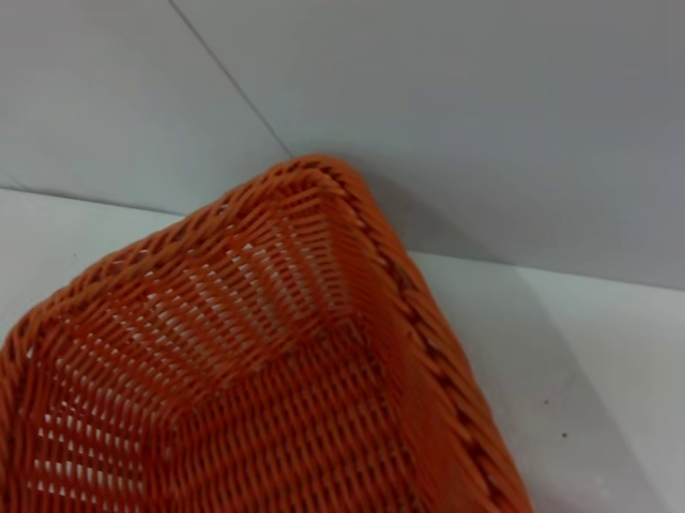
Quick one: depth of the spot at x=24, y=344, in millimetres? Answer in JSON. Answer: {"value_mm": 347}
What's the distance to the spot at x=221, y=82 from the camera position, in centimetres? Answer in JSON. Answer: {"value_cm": 30.7}
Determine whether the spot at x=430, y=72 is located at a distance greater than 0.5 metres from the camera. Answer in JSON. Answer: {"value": false}
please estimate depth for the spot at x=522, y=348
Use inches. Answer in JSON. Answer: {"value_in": 12.5}
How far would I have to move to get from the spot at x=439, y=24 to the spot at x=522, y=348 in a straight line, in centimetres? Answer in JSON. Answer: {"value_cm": 16.8}
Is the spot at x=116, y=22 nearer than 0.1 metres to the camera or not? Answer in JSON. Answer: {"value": false}
